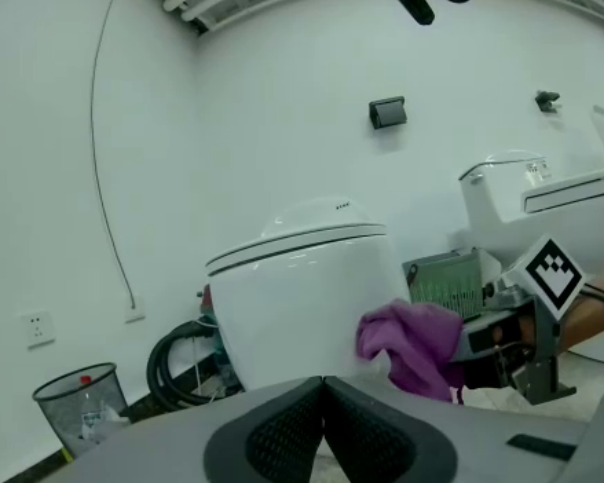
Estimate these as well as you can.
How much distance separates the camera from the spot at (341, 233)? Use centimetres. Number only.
26.3
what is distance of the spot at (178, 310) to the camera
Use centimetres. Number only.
83.1
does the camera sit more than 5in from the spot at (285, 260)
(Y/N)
Y
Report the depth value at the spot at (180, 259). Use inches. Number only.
36.7
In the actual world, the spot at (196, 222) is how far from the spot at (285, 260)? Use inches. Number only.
40.5
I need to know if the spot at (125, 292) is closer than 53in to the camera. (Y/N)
Y
